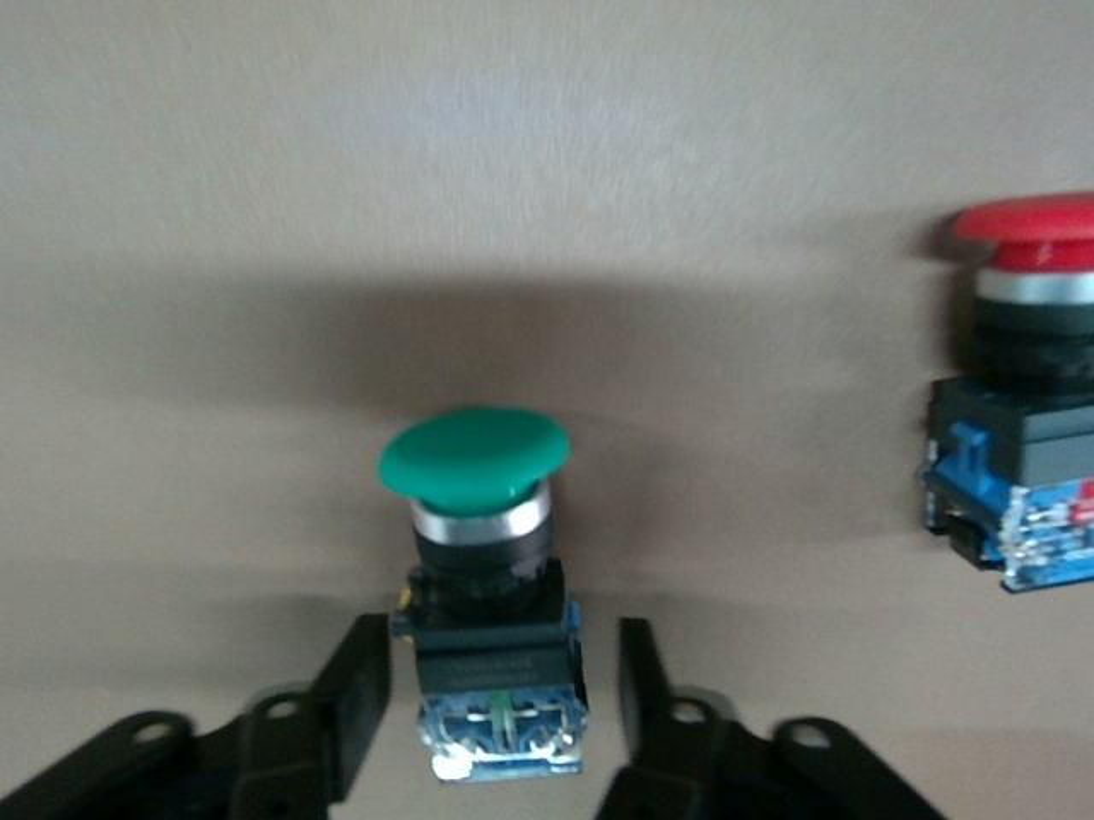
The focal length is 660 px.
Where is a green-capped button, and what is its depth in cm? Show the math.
Location: (469, 462)
Edge pixels: (380, 462), (563, 462)
Apparent size = 563 − 380 = 183 px
Real size ≈ 3.7 cm
Depth = focal length × real size / apparent size = 660 × 3.7 / 183 = 13.3 cm
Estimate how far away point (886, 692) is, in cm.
17.3
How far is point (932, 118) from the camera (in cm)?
13.7
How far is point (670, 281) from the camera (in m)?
0.14
